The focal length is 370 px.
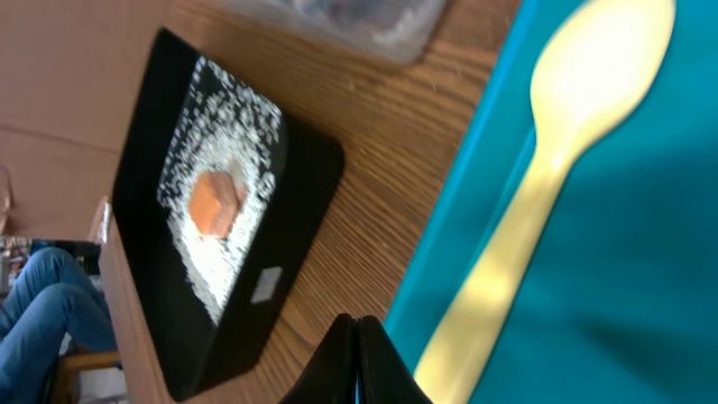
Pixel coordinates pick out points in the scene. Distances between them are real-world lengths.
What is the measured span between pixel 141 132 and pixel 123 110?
17.5 centimetres

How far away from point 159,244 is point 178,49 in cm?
18.5

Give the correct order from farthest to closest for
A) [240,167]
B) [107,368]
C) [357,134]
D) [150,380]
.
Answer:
[107,368] → [150,380] → [240,167] → [357,134]

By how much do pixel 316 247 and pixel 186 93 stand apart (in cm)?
25.7

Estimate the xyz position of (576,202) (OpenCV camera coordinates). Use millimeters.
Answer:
(72, 1, 118)

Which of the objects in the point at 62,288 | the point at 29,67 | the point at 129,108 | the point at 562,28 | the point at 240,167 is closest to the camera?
the point at 562,28

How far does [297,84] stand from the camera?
24.1cm

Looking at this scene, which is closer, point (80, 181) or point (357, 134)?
point (357, 134)

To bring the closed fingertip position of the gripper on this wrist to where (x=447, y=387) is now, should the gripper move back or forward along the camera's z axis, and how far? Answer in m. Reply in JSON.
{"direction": "forward", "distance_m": 0.038}

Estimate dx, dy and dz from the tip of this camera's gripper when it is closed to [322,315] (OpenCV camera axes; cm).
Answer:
(-1.8, 2.8, 10.3)

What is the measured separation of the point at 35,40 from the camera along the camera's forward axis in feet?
1.35

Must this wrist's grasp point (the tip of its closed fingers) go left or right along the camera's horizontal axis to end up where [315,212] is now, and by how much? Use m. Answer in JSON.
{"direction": "left", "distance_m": 0.021}

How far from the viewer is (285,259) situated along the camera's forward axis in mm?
199

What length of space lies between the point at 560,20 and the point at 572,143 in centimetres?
4.4

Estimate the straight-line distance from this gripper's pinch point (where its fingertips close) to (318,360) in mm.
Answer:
28

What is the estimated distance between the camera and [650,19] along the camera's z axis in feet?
0.34

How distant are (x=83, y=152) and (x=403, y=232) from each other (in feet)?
1.67

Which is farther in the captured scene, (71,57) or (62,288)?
(62,288)

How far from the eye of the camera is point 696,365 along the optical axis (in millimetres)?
94

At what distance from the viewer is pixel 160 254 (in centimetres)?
32.9

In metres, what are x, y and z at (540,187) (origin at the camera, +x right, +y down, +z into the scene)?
(0.061, -0.004, 0.120)

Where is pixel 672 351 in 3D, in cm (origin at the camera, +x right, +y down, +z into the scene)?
(8.5, 4.1, 9.7)

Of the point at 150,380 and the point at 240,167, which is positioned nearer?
the point at 240,167

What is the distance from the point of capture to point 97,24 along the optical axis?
43.6 centimetres

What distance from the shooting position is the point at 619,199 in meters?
0.11

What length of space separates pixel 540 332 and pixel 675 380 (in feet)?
0.11

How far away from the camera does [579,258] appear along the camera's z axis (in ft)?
0.38
